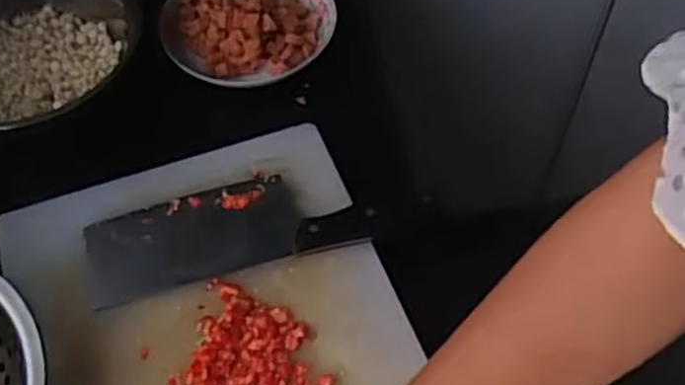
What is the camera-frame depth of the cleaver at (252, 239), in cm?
64.3
